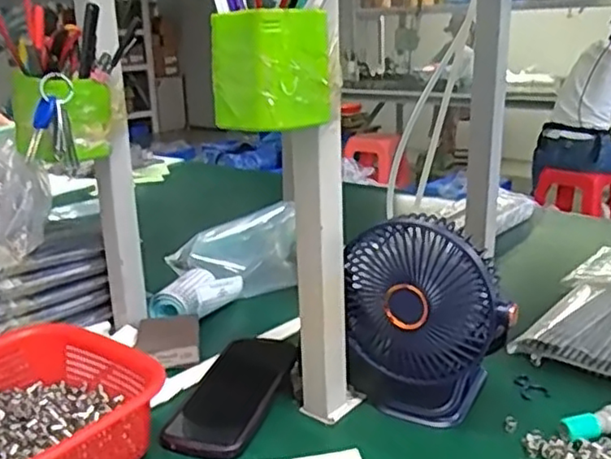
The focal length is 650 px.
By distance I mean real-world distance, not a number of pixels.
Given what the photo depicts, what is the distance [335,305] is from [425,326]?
0.270ft

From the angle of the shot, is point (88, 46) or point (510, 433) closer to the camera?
point (510, 433)

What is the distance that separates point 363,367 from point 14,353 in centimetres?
34.1

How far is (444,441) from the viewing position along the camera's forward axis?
58.0cm

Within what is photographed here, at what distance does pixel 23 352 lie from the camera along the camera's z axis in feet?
2.084

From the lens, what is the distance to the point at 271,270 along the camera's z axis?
98.8 centimetres

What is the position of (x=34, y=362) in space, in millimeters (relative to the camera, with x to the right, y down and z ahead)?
(-266, 131, 638)

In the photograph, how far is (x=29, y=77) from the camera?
0.664 metres

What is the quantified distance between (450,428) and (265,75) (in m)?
0.360

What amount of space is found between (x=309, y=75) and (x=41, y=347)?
0.380m

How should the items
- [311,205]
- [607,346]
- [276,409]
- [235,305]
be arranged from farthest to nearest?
[235,305] → [607,346] → [276,409] → [311,205]

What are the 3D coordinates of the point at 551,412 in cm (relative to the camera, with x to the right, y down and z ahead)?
(23.3, 17.3, 61.7)

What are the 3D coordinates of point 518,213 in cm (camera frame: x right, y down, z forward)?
(38.5, -2.9, 117.6)

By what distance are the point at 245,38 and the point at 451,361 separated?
0.330 meters

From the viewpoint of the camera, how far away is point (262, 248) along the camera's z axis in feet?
3.180

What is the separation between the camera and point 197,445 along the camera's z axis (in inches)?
22.28

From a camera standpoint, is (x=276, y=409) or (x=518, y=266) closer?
(x=276, y=409)

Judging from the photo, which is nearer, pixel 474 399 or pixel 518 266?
pixel 474 399

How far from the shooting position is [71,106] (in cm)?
64.5

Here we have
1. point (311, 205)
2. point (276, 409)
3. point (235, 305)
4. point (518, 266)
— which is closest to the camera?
point (311, 205)

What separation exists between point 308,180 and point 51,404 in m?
0.299

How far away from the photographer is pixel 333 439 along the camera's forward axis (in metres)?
0.595

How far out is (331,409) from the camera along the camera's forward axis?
60.9 cm
